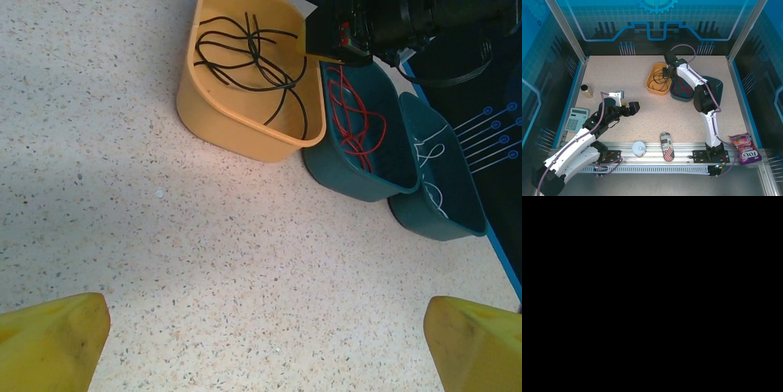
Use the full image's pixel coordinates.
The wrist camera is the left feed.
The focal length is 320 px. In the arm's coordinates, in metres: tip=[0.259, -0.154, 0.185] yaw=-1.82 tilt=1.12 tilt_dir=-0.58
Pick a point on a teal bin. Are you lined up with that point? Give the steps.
Teal bin: at (342, 175)
Spot straight below the gripper: (126, 353)
Error right in the picture ~ 0.192 m
Error up in the picture ~ 0.197 m
Picture right, in the arm's axes = (cos(yaw), sin(yaw)) = (cos(-1.82), sin(-1.82)) = (-0.247, -0.969)
Picture up, in the arm's axes = (-sin(yaw), cos(yaw)) = (0.969, -0.247)
Move = error right * picture right + error up * picture up = 0.192 * (-0.247, -0.969) + 0.197 * (0.969, -0.247) = (0.143, -0.235) m
Goal = tip + move = (0.259, -0.154) + (0.143, -0.235) = (0.402, -0.389) m
Length of the move = sqrt(0.143**2 + (-0.235)**2) = 0.275 m
Lined up (within 0.02 m)? 0.275 >= 0.02, so no
